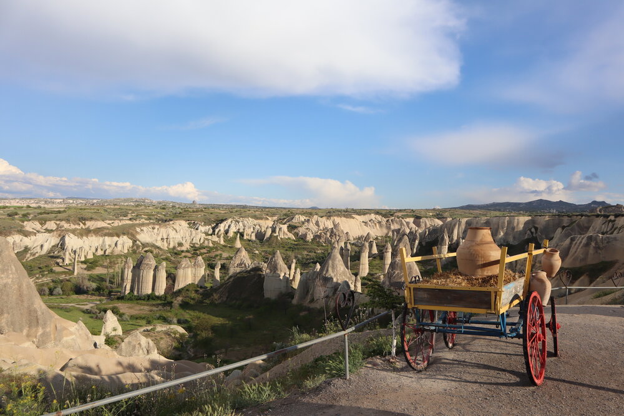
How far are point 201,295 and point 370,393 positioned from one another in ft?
114

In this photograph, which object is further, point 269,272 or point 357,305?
point 269,272

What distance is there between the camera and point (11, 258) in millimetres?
14352

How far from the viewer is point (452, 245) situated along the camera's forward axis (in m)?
65.2

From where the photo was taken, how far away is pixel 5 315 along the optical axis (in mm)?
13305

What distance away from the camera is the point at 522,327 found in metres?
5.22

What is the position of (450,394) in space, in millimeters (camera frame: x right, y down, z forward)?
(1844, 2477, 4828)

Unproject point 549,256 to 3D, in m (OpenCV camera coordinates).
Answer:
(4.14, 0.85, 6.34)

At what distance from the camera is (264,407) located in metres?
4.88

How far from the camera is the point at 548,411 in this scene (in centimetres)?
440

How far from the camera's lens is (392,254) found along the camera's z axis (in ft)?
171

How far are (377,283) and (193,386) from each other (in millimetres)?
5436

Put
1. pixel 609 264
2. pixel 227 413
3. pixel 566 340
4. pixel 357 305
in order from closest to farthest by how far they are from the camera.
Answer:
1. pixel 227 413
2. pixel 566 340
3. pixel 357 305
4. pixel 609 264

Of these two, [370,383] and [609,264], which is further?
[609,264]

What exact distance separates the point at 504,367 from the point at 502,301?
1.76 m

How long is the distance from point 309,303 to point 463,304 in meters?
24.1

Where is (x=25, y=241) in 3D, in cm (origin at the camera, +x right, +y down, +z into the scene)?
(-4616, 542, 5853)

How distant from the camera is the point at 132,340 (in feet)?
61.1

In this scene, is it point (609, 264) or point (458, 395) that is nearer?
point (458, 395)

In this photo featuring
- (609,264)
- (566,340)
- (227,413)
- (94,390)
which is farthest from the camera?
(609,264)

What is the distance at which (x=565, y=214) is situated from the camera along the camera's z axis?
63.7 m

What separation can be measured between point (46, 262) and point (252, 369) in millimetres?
56961

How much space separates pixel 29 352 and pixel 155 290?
31.7m
